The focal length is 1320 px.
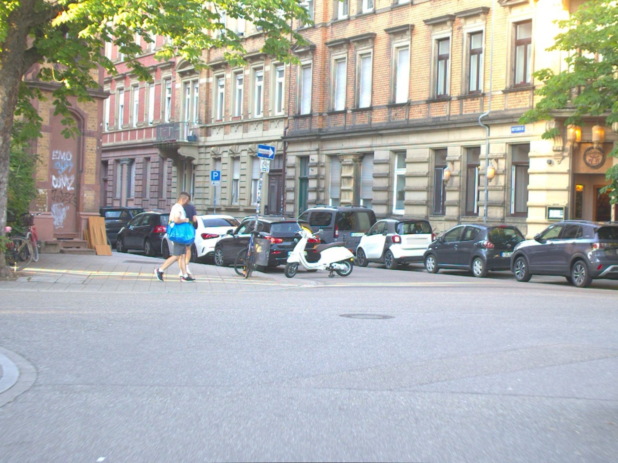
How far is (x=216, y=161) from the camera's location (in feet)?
207

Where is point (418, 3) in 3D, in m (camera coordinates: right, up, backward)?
(3.82, 7.89, -46.06)

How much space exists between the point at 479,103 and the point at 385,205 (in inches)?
272

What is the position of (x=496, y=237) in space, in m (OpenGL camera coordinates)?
(5.04, -0.17, -35.58)

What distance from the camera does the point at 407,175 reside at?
47091 mm

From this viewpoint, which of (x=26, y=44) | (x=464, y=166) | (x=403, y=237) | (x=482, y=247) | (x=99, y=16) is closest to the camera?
(x=99, y=16)

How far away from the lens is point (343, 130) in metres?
51.0

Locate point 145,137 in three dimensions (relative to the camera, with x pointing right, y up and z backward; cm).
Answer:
(-898, 514, -7272)

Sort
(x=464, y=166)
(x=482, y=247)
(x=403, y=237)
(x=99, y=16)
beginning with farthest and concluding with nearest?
(x=464, y=166)
(x=403, y=237)
(x=482, y=247)
(x=99, y=16)

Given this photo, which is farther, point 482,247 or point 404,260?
point 404,260

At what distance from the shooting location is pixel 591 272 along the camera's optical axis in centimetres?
3133

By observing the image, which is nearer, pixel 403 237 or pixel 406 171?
pixel 403 237

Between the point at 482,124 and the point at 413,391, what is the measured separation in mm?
31330

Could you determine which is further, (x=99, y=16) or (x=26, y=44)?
(x=26, y=44)

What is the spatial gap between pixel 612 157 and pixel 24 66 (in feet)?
61.0

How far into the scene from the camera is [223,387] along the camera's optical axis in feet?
36.8

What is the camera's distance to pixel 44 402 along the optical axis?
10263 millimetres

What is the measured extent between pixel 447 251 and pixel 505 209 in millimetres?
3979

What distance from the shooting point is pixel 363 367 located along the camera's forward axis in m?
12.8

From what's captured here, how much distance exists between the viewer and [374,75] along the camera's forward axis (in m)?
49.4

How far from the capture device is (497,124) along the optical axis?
1614 inches

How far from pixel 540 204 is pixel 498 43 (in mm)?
5775

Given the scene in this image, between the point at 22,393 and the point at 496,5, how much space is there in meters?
33.1
